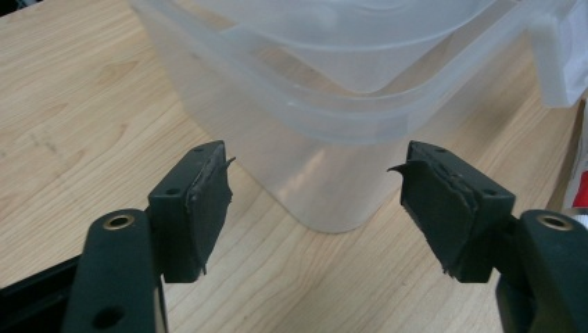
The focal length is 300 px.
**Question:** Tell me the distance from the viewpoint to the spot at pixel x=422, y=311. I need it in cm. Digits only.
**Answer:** 14.6

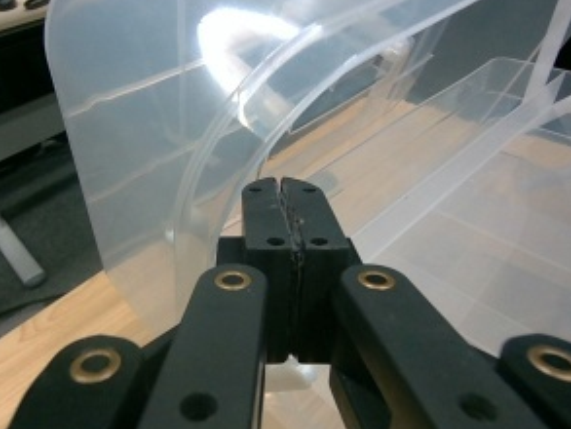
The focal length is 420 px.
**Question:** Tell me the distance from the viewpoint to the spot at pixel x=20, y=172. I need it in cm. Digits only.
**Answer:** 175.6

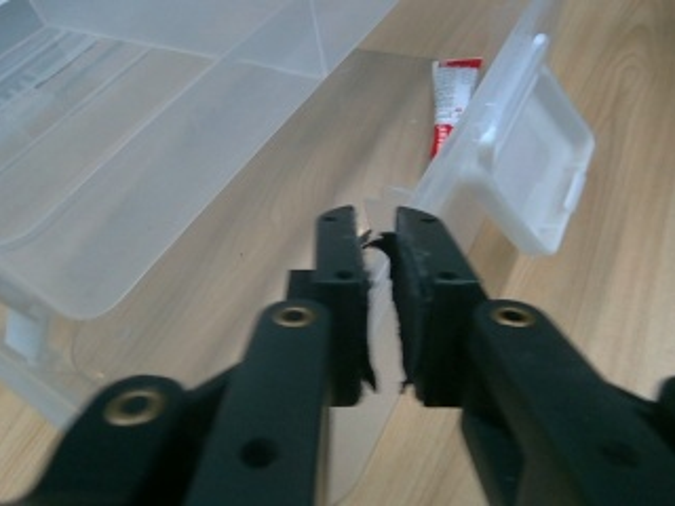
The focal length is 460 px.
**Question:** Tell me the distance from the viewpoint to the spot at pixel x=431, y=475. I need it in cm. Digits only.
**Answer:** 17.9

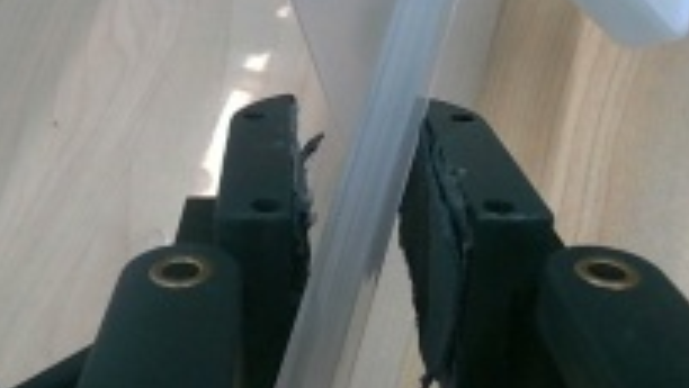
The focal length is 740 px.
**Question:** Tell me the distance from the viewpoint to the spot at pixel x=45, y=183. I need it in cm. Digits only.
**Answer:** 20.4

